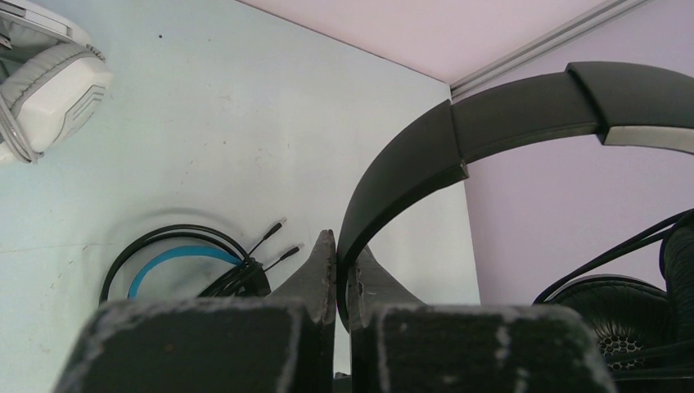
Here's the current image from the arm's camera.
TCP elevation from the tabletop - 36.8 centimeters
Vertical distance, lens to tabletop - 48.8 centimeters
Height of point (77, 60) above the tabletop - 9.9 centimeters
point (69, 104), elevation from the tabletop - 8.7 centimeters
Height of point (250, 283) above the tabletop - 5.0 centimeters
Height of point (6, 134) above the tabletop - 7.0 centimeters
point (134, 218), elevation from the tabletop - 0.0 centimeters
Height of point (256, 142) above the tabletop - 0.0 centimeters
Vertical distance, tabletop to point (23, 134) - 6.7 centimeters
